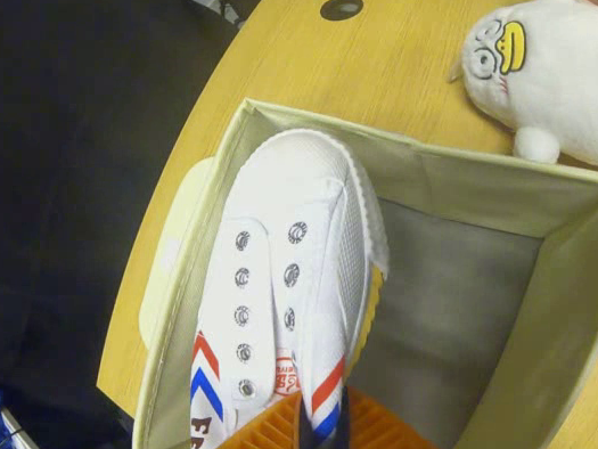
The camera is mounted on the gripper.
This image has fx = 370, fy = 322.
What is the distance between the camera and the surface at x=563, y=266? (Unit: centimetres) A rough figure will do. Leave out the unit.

18

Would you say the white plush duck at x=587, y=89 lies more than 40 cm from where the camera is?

No.

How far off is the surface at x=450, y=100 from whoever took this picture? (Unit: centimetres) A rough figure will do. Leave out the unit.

34

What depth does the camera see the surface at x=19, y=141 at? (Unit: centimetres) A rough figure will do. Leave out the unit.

57

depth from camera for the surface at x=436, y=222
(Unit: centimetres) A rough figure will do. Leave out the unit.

31

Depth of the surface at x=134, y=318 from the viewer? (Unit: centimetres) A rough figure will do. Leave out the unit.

45

